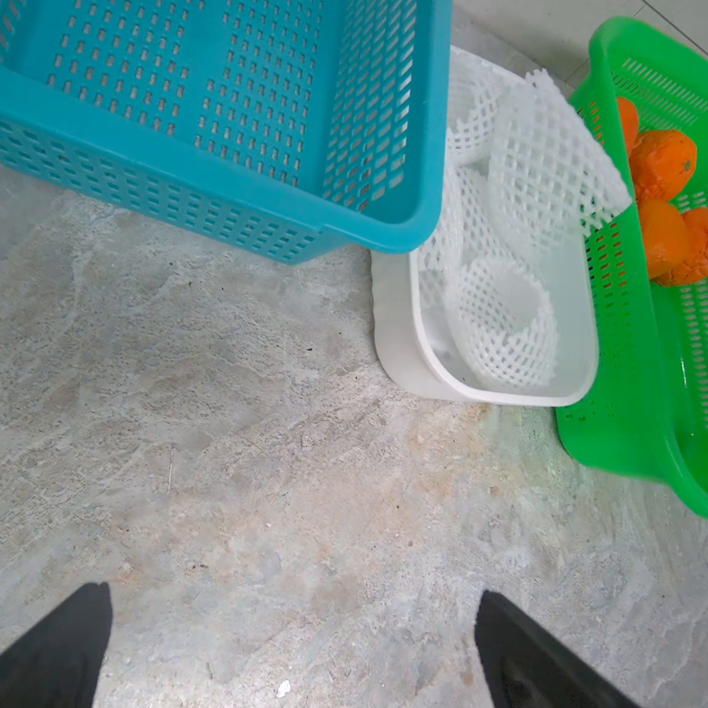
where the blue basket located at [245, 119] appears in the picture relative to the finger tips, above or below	above
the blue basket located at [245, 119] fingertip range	29 cm
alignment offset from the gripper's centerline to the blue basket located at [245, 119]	left by 4 cm; up by 11 cm
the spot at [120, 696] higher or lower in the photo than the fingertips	lower
